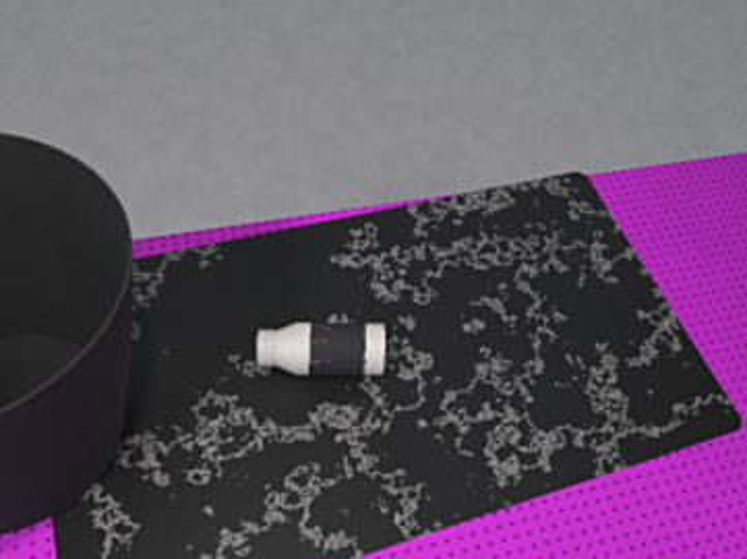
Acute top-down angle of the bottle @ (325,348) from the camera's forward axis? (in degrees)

about 85 deg

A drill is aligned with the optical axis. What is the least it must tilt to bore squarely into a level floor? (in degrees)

about 38 deg

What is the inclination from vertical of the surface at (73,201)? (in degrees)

about 8 deg

